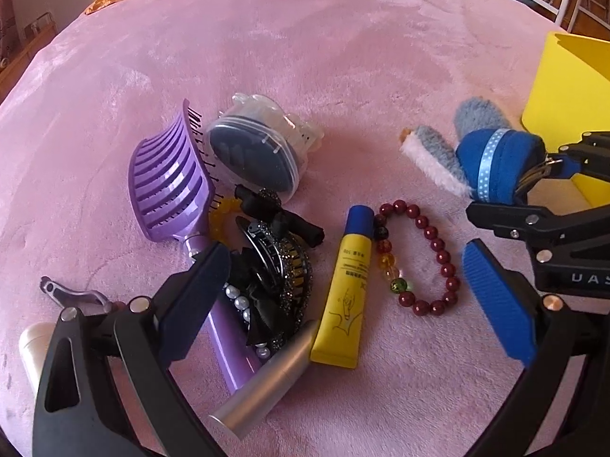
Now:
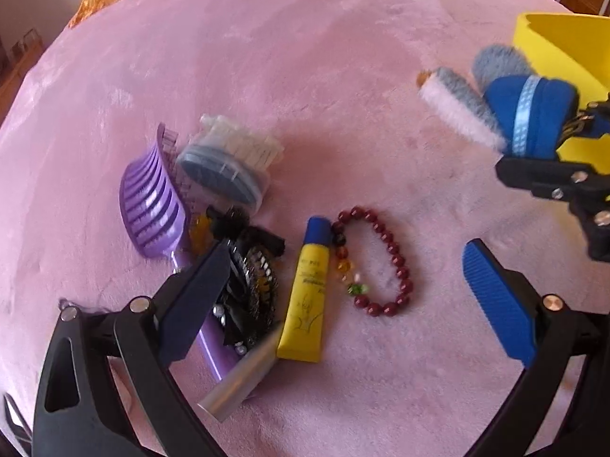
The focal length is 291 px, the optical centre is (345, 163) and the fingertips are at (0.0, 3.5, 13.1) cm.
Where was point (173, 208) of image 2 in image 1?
[194, 184]
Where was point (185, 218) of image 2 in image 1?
[208, 197]
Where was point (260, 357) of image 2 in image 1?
[291, 361]
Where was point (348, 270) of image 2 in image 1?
[391, 265]
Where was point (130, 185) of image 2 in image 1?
[143, 159]
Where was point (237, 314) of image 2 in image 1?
[266, 308]
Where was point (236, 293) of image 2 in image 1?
[266, 284]
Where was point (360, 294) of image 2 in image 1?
[405, 291]
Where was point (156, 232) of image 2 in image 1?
[170, 211]
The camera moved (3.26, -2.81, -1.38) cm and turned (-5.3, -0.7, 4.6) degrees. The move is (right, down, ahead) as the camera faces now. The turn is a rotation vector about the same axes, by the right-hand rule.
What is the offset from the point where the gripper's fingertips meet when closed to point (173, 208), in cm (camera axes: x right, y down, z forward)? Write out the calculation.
Same point in image 1: (194, 184)
Lens distortion: too large to triangulate
Depth ≈ 18.7 cm
Right of the camera ≈ -12.8 cm
Down from the camera ≈ 3.4 cm
From the fingertips = (right, down, depth) − fingertips = (-12.8, 3.4, 18.7) − (0.0, 3.5, 13.1) = (-12.8, -0.1, 5.6) cm
If I closed now, would that point be between the fingertips? no
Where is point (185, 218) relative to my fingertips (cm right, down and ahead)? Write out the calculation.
Same point in image 1: (208, 197)
Lens distortion: too large to triangulate
Depth ≈ 18.6 cm
Right of the camera ≈ -11.6 cm
Down from the camera ≈ 4.0 cm
From the fingertips = (right, down, depth) − fingertips = (-11.6, 4.0, 18.6) − (0.0, 3.5, 13.1) = (-11.6, 0.5, 5.5) cm
If I closed now, would that point be between the fingertips? no
